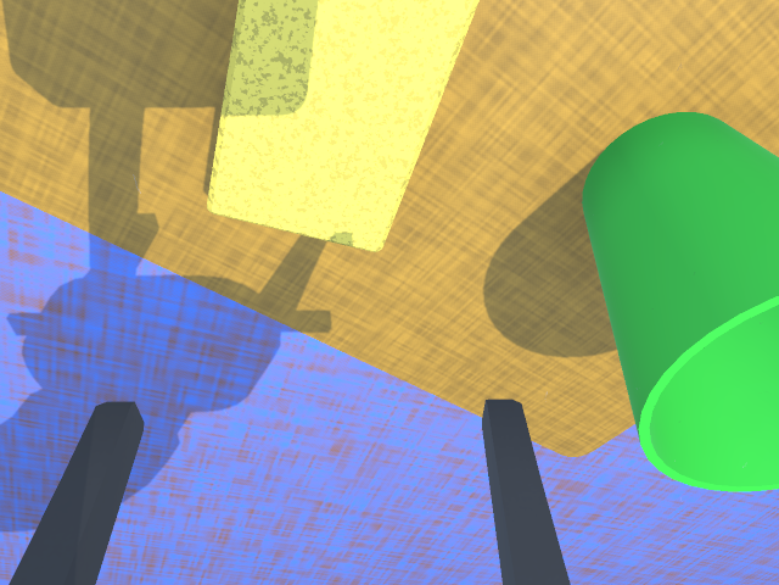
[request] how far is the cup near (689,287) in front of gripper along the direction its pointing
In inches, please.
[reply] 2.3 in.
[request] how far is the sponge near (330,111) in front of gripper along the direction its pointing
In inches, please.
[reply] 4.6 in.
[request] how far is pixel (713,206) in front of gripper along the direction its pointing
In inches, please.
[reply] 3.3 in.
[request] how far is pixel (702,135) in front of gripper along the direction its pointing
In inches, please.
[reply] 5.1 in.
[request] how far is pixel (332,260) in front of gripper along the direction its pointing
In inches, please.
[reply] 5.8 in.
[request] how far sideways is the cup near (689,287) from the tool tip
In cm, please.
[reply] 9.4 cm to the right.
